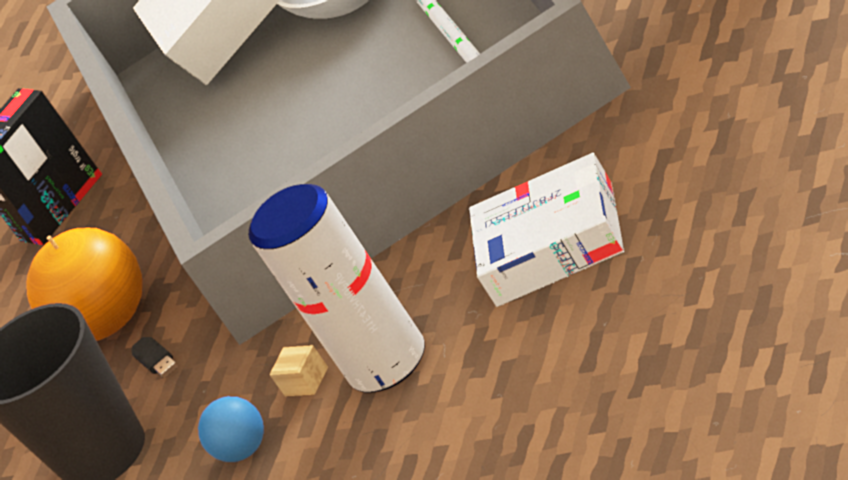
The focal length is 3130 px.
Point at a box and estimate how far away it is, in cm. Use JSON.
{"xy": [545, 230], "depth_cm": 189.1}
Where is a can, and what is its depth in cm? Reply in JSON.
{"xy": [336, 287], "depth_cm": 184.6}
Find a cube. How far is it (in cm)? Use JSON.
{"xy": [299, 371], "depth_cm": 191.7}
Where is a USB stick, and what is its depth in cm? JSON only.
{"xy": [153, 356], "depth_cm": 202.8}
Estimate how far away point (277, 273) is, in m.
1.846
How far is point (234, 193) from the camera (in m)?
2.132
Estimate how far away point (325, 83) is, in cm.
217.8
